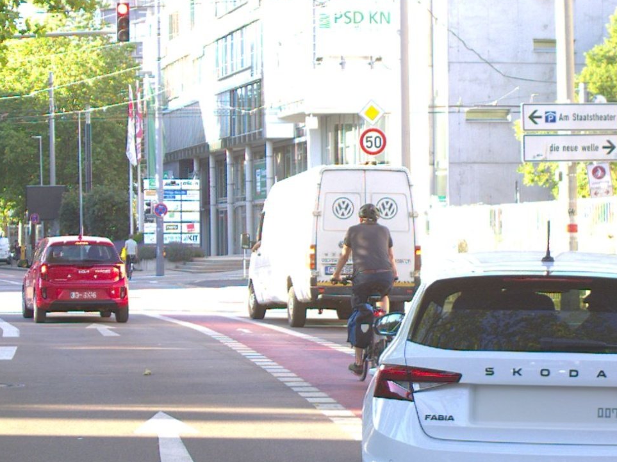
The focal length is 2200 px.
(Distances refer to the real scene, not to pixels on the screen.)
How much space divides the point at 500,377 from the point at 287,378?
42.8ft

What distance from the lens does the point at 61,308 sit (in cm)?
3721

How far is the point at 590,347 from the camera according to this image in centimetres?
965

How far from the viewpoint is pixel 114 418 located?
57.4 ft

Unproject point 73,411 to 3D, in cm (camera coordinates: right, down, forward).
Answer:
(-196, 149, 1822)

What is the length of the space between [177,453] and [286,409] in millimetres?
3742

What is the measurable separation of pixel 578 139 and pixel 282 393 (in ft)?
64.5

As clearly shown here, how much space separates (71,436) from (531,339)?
6927 millimetres

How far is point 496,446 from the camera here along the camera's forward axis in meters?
9.55

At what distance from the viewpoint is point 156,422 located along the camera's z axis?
56.7ft

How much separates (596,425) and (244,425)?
7.70m

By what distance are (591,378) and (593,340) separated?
0.54ft

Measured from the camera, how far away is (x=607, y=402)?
9464 mm

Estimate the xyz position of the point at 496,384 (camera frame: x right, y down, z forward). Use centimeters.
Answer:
(82, 66, 959)

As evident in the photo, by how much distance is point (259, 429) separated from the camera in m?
16.8

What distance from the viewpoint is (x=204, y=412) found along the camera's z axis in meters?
18.3

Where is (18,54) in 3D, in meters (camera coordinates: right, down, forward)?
(-4.57, -2.76, 34.50)

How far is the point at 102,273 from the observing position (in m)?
37.1
